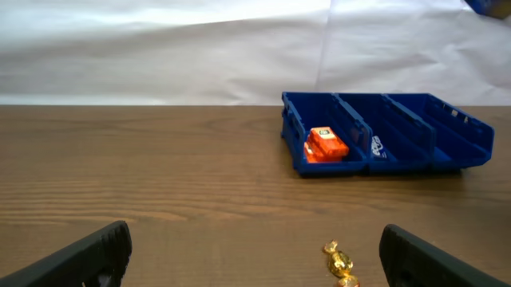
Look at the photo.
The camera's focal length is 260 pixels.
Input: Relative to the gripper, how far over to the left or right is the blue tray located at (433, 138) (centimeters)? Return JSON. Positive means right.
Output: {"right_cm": 25}
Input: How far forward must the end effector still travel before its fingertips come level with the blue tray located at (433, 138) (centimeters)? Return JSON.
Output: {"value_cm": 28}
